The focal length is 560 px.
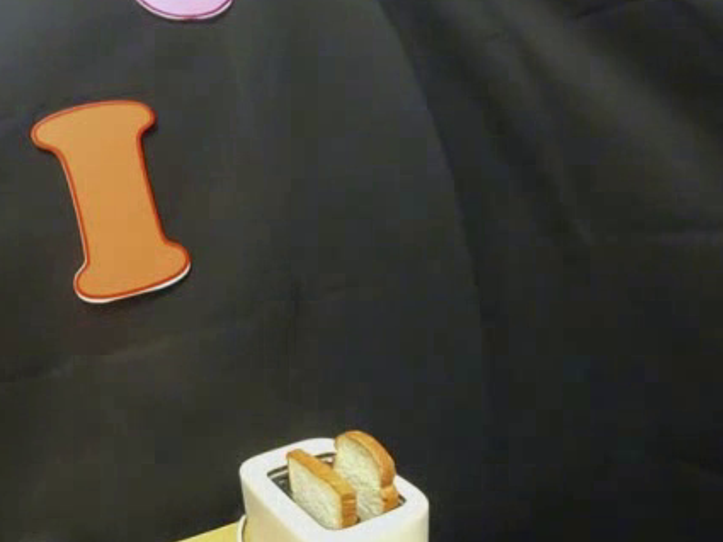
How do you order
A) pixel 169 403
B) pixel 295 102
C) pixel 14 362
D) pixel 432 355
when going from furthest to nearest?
pixel 432 355
pixel 295 102
pixel 169 403
pixel 14 362

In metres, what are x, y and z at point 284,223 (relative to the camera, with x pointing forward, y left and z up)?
(0.835, 0.114, 0.082)

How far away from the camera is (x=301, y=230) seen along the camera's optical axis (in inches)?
33.29

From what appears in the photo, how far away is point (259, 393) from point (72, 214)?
412 millimetres

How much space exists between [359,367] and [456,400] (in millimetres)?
226

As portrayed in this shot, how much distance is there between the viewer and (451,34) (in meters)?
0.911

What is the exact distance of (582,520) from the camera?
31.26 inches

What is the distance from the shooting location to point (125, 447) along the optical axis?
2.284 ft

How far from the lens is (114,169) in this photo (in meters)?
0.697

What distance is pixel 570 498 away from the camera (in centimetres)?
81.6

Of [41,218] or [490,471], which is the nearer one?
[41,218]

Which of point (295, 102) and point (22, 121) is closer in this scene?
point (22, 121)

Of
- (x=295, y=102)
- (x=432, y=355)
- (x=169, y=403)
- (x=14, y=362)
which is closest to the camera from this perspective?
(x=14, y=362)

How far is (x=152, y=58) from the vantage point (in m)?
0.738

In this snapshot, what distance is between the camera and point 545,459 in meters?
0.867

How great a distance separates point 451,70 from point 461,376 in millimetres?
619

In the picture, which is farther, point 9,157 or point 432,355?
point 432,355

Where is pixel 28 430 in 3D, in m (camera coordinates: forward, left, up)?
(0.615, 0.450, -0.246)

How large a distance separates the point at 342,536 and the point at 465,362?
0.643 m

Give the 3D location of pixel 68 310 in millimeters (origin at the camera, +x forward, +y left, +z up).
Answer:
(656, 389, -52)

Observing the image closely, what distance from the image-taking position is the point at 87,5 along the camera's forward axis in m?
0.678

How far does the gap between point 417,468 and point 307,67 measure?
2.628 feet

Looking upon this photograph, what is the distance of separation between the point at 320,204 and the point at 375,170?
0.132 m
